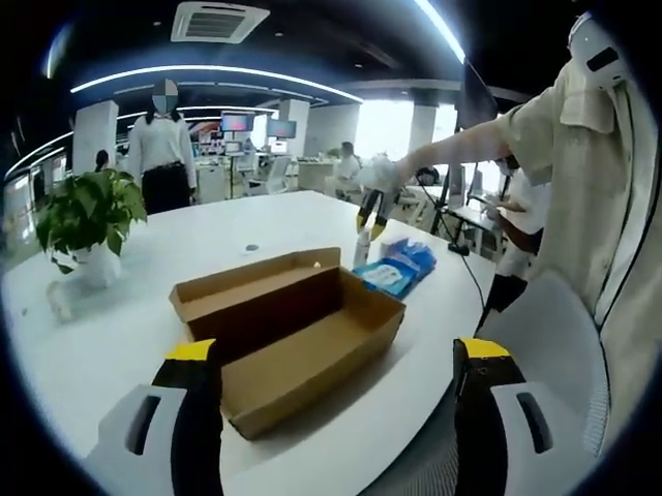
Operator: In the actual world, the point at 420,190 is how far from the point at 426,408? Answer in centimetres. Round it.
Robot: roughly 237 centimetres
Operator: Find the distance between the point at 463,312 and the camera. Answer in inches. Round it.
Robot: Roughly 18 inches.
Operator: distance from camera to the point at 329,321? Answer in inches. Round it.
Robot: Somewhere near 16 inches.
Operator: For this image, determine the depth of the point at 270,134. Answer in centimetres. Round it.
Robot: 333 centimetres, roughly.
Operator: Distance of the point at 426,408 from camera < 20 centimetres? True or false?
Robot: false
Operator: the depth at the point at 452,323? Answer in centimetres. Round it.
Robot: It's roughly 41 centimetres from the lens.
